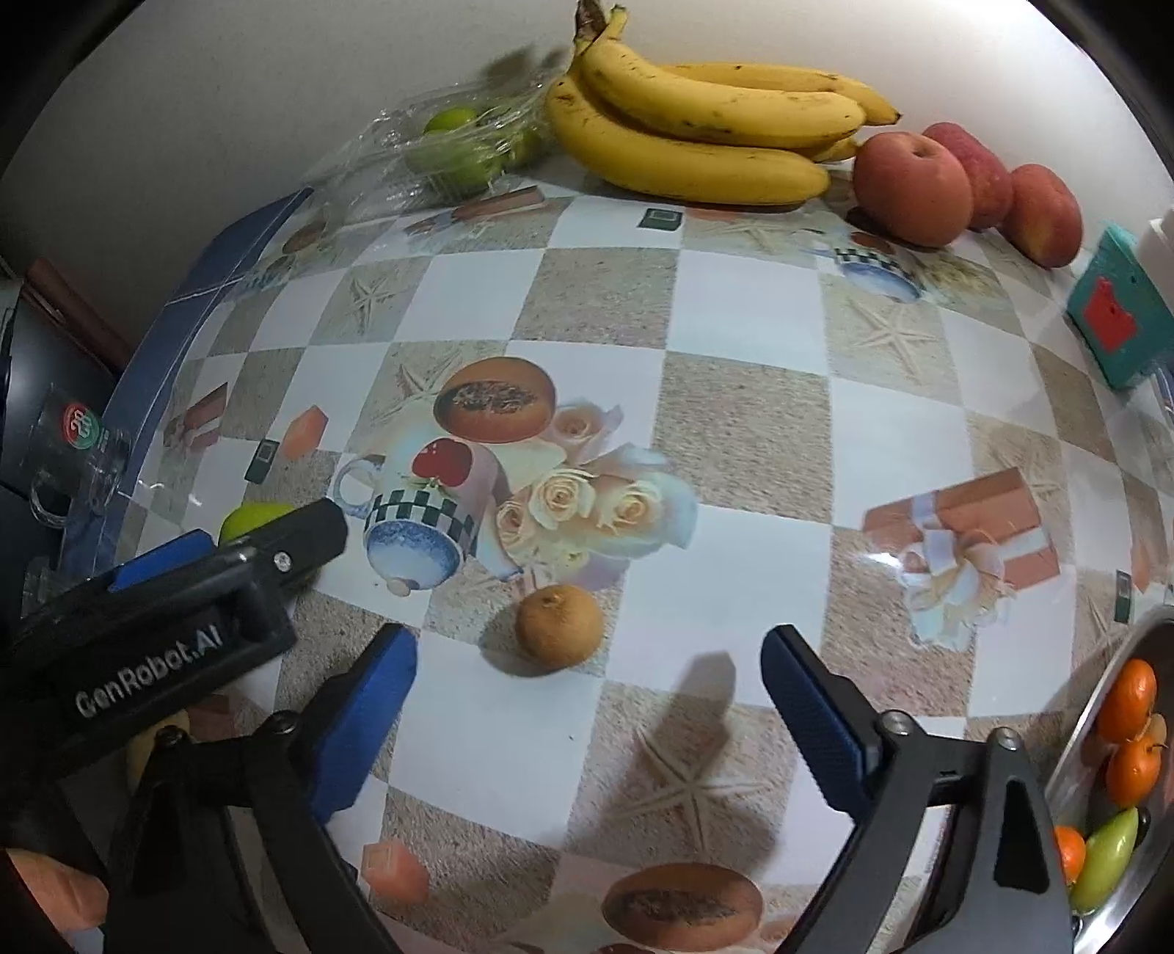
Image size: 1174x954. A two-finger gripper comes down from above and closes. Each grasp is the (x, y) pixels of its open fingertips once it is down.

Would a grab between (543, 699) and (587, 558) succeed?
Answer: Yes

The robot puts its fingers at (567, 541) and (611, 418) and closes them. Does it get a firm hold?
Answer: No

